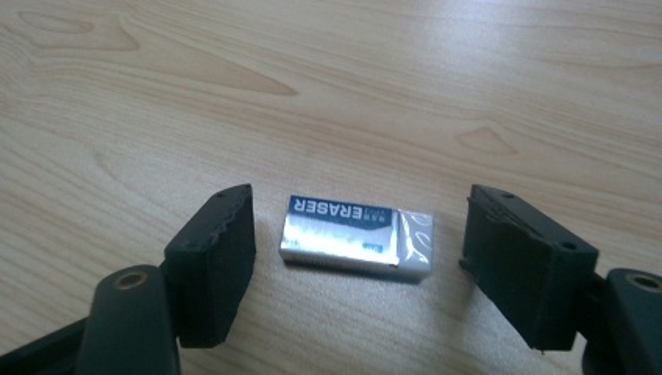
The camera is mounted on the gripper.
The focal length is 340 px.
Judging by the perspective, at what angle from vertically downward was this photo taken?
Approximately 25°.
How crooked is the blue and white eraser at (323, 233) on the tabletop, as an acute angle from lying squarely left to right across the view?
Approximately 8°.
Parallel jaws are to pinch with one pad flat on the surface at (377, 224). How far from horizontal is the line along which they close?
Approximately 81°.
